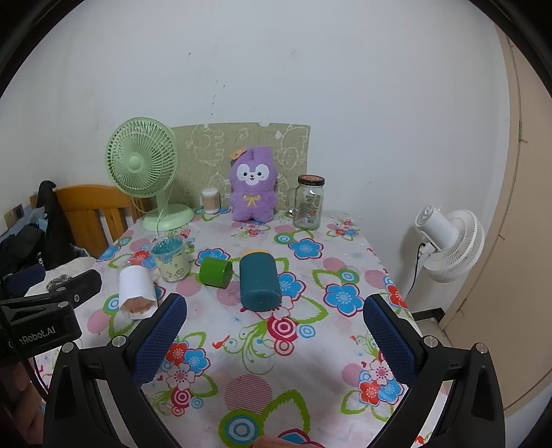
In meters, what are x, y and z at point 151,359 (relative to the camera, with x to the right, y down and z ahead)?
(-0.051, 0.052, 0.066)

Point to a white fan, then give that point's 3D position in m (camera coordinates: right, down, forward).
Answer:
(448, 239), at (0.598, 0.015, 0.549)

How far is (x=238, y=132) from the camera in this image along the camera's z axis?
0.600 metres

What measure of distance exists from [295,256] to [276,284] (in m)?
0.159

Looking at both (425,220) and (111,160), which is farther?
(425,220)

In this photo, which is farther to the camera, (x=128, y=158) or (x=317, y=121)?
(x=317, y=121)

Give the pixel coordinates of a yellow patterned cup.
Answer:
(171, 260)

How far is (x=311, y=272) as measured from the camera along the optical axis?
1.407 feet

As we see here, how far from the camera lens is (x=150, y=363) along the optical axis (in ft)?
0.210

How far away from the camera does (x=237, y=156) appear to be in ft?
1.957

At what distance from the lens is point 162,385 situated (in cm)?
19.8

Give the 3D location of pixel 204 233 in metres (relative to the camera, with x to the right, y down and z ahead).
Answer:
(-0.190, -0.003, 0.557)

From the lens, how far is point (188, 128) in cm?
58.3

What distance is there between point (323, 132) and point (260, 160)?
0.221 m

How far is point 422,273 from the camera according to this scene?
893 mm

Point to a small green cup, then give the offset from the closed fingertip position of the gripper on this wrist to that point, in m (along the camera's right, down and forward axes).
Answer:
(216,272), offset (-0.104, 0.029, 0.230)

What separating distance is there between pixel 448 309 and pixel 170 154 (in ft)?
5.373

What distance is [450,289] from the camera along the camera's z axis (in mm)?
947

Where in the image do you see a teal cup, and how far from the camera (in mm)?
(259,281), 326 mm

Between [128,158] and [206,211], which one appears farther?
[206,211]

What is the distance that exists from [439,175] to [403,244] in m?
0.339
